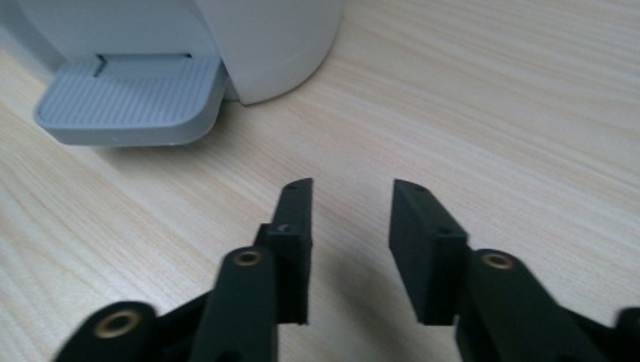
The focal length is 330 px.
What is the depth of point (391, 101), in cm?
15.8
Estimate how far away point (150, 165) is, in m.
0.15
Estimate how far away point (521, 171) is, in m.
0.14
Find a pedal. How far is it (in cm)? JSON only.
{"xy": [127, 97], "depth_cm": 12.7}
